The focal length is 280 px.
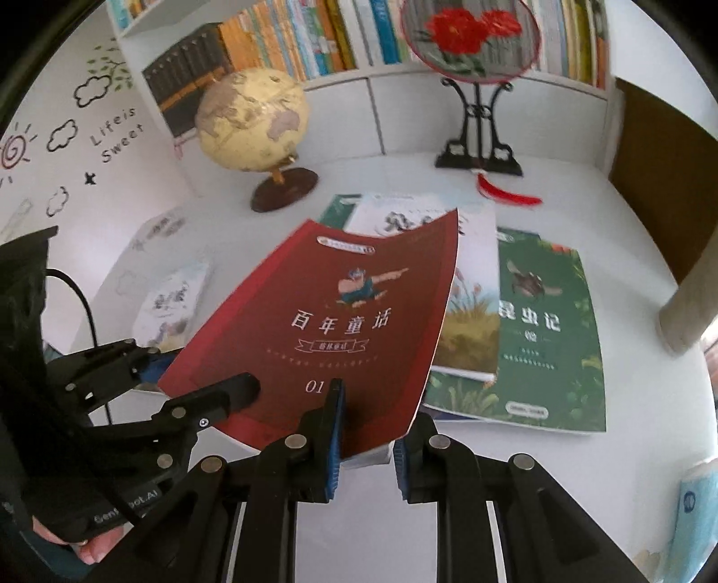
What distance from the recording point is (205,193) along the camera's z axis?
1.934 feet

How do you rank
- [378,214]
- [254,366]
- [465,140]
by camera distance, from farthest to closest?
[465,140] > [378,214] > [254,366]

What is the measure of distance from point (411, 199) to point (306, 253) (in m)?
0.174

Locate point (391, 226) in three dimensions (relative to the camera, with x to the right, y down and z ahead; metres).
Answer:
(0.031, -0.099, 0.286)

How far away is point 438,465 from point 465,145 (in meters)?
0.477

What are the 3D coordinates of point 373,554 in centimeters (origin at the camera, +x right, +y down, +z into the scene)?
(0.8, 18.1, 15.3)

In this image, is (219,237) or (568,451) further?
(219,237)

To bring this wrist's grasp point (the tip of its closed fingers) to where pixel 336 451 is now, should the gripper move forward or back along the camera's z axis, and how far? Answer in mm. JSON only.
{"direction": "back", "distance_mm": 51}

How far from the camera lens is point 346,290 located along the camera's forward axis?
0.176m

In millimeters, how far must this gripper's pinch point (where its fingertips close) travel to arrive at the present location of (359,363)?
15

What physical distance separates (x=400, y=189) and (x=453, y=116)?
20.0 cm

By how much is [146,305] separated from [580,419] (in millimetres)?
616

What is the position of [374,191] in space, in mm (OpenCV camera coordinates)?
(19, -202, 408)

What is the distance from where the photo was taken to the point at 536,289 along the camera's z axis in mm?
235

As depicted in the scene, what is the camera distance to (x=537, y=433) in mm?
178

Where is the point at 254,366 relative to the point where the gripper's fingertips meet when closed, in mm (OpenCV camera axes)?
(-60, -10, 12)

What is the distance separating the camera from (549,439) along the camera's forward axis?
0.172 meters

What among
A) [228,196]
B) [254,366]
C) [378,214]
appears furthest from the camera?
[228,196]

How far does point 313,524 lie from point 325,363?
0.149 meters

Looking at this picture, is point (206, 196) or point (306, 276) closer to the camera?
point (306, 276)

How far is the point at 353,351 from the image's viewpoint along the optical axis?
139 mm

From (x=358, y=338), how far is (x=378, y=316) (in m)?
0.016

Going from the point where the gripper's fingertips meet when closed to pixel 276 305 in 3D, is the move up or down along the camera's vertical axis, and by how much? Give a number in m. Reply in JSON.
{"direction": "up", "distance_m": 0.045}

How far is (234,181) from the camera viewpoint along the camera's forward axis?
0.563 m

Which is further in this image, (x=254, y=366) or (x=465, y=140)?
(x=465, y=140)

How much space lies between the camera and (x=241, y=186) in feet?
1.806

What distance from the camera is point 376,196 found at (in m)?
0.323
